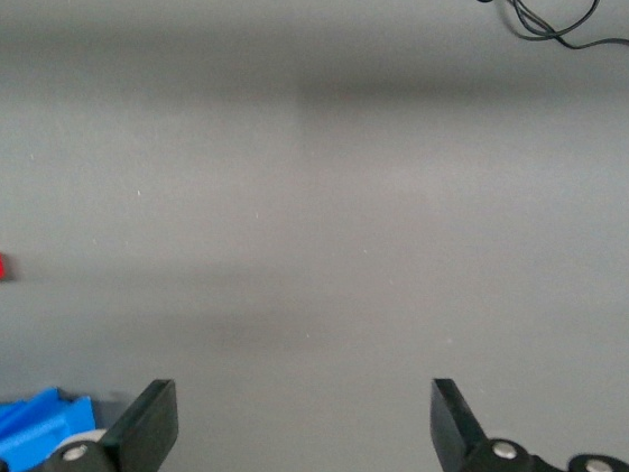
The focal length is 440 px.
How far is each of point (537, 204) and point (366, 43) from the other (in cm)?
29.7

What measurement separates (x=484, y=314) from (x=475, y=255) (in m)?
0.08

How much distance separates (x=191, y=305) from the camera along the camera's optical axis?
59.2 centimetres

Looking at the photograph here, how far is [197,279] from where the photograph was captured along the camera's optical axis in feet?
1.92

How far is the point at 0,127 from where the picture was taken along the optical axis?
574 mm

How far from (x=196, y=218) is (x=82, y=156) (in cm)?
17.0

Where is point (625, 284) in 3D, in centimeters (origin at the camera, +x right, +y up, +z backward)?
(40.8, -6.3, -55.5)

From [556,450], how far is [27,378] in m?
0.76

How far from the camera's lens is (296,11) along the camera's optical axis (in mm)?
533

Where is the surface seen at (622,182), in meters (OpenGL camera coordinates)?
(0.391, 0.068, -0.538)

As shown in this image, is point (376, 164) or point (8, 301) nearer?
point (376, 164)

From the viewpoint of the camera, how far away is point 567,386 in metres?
0.58

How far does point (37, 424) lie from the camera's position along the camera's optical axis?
0.53 meters

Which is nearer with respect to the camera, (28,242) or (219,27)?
(219,27)

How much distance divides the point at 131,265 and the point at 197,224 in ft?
0.36

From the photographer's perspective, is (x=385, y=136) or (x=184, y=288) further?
(x=184, y=288)

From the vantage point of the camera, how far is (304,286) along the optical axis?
0.58 meters

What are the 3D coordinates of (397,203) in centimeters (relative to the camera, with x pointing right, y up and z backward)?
(10.7, 4.2, -55.8)

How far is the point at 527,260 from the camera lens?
0.56 meters

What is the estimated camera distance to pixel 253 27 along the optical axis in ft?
1.76

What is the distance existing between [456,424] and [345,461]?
0.56 metres
